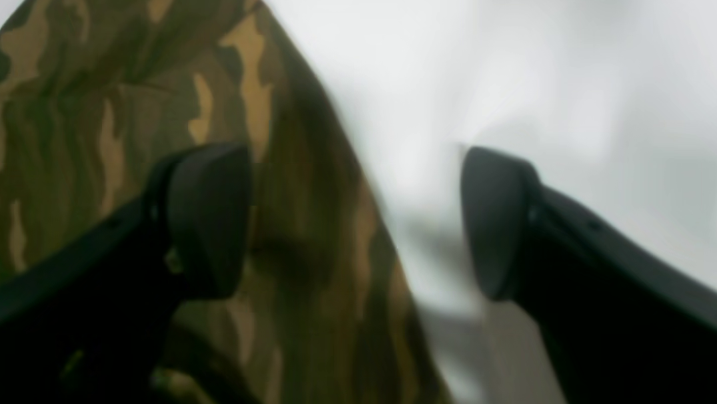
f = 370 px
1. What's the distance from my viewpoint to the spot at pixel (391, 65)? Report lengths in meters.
Close to 0.139 m.
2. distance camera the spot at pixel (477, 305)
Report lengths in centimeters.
Looks like 13.1 cm.
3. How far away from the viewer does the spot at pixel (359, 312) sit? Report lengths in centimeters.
That's 13.8 cm.
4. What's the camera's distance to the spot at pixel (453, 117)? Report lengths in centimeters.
It's about 13.2 cm away.
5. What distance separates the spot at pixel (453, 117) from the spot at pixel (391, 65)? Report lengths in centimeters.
Around 3.2 cm, point to point.
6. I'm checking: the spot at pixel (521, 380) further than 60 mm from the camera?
Yes
